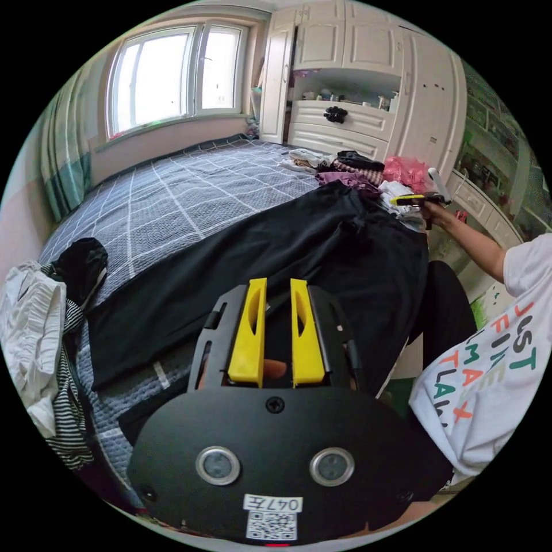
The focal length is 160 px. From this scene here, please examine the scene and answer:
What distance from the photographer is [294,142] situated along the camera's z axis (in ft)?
4.151

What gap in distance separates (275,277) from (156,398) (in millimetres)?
268

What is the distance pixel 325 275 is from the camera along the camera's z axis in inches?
12.19

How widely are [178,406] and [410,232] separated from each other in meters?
0.777

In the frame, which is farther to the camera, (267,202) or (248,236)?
(267,202)

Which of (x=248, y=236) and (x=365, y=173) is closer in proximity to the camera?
(x=248, y=236)

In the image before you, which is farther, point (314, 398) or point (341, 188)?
point (341, 188)

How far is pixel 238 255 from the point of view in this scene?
329mm

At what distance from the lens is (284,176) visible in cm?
72.1

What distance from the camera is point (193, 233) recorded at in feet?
1.230

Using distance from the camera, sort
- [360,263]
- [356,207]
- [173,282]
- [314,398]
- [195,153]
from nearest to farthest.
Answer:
[314,398], [173,282], [360,263], [356,207], [195,153]

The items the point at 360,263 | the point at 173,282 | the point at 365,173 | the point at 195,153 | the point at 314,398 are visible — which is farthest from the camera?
the point at 195,153

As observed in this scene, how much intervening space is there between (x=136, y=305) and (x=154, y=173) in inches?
45.79

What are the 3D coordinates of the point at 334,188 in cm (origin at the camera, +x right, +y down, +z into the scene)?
(24.1, -38.6, 59.2)

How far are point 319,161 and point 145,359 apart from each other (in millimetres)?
1069

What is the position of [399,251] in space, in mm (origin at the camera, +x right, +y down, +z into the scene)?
(369, -87, 401)

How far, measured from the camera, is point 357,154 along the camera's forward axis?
0.764 metres

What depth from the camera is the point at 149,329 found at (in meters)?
0.199

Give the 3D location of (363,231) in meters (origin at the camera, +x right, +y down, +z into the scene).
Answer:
(0.233, -0.132, 0.390)

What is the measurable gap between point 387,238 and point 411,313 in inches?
10.18

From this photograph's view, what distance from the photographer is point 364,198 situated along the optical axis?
56.1cm

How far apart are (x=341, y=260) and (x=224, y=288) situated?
9.84 inches

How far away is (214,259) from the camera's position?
0.309 metres
